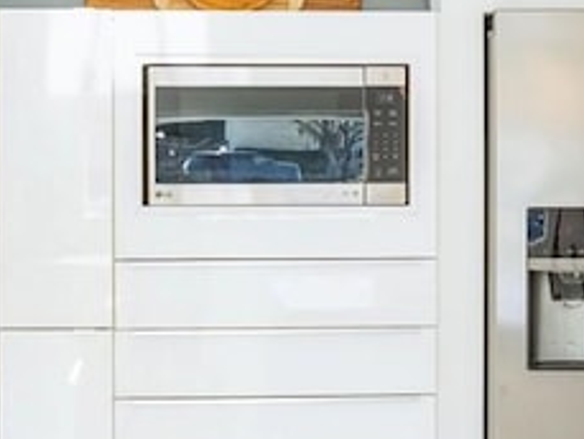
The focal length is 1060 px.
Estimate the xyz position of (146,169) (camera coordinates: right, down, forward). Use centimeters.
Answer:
(-34, -12, 242)

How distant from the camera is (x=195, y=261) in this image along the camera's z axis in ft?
8.00

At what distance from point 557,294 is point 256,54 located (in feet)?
2.91

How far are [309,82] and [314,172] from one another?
8.2 inches

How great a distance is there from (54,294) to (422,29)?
106 cm

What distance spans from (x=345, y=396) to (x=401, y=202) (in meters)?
0.47

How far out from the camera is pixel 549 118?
2.45 m

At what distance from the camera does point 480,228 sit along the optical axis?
8.33ft

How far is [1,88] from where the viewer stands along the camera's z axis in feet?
7.86

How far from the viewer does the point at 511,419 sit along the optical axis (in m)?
2.47

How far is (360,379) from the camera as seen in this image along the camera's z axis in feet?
8.21

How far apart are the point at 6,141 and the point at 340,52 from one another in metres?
0.80

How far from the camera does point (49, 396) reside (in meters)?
2.41

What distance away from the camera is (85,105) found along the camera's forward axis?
241 cm

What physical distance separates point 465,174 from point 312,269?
43cm

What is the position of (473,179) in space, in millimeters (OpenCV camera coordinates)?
(426, -95, 2545)

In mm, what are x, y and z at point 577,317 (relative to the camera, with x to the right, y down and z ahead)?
(652, 224, 2493)

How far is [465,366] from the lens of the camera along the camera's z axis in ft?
8.35
